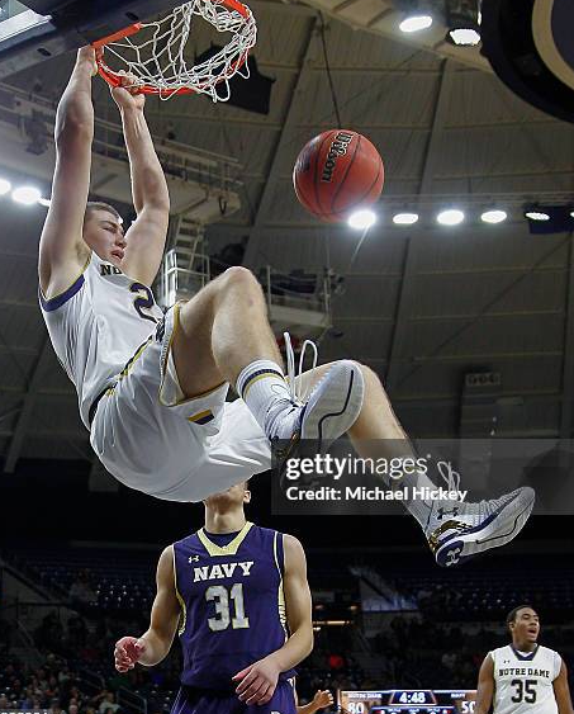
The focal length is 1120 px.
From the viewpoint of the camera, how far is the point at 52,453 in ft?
81.4

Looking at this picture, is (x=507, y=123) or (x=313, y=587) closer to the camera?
(x=507, y=123)

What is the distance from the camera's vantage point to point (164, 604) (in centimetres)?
559

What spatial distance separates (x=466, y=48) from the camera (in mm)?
14573

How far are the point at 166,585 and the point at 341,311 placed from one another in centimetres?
1680

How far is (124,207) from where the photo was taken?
771 inches

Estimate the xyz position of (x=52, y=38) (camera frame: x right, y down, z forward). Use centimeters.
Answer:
(-83, -113, 394)

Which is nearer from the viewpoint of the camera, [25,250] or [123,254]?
[123,254]

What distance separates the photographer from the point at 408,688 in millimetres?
19882

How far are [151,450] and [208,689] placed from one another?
159cm

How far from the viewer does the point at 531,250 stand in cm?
2123

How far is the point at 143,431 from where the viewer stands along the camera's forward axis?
4.02 metres

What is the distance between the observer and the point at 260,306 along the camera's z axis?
365cm

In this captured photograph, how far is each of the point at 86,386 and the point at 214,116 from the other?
14980 millimetres

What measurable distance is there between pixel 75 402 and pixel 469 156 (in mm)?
9662

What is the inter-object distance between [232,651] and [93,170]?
12.2 m

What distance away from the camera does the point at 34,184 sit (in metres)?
16.5

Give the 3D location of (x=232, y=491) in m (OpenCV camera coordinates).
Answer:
(-0.27, 0.66, 5.52)

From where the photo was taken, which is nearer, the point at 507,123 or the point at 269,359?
the point at 269,359

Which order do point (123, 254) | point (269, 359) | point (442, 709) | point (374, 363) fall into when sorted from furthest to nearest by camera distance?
point (374, 363) > point (442, 709) > point (123, 254) > point (269, 359)

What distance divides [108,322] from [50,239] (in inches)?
16.5

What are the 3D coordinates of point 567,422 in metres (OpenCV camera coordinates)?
(5.98, 1.41, 23.92)

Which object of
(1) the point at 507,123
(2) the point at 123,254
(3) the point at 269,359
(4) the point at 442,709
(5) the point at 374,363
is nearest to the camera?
(3) the point at 269,359
